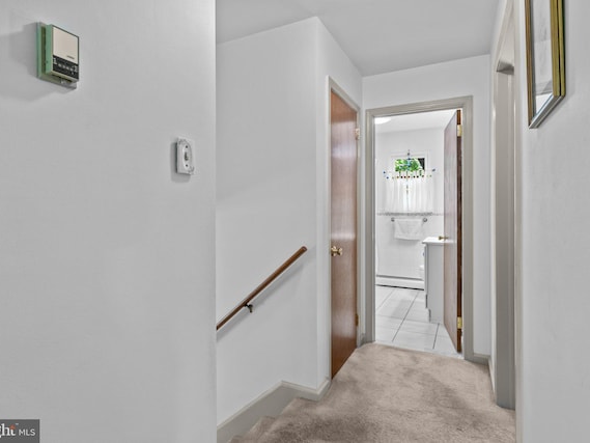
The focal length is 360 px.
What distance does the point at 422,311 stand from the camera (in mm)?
4187

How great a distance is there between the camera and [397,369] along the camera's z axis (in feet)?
8.61

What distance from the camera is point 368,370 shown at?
2616 millimetres

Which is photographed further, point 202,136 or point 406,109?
point 406,109

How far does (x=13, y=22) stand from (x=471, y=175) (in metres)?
2.84

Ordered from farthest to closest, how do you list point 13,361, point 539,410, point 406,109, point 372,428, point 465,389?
point 406,109 → point 465,389 → point 372,428 → point 539,410 → point 13,361

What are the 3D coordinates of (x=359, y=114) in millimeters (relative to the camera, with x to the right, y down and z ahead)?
(563, -935, 3106)

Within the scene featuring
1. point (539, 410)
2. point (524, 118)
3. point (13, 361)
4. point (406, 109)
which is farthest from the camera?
point (406, 109)

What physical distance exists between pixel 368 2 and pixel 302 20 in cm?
43

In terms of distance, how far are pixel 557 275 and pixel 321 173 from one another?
1586 mm

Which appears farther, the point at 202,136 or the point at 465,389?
the point at 465,389

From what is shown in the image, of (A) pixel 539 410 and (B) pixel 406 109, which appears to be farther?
(B) pixel 406 109

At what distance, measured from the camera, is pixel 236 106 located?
8.30 ft

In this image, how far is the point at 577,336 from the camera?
2.32ft

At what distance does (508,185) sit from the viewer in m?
2.13

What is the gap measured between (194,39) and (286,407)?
2.04 metres

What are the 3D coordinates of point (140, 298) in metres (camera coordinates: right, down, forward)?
(-0.46, 0.23, 1.06)

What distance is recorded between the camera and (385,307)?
4.42 meters

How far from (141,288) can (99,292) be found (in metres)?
0.14

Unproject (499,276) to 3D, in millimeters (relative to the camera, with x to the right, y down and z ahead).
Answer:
(1211, 325, 2093)

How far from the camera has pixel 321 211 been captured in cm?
232

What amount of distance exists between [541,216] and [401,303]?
378cm

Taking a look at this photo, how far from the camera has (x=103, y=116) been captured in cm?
95
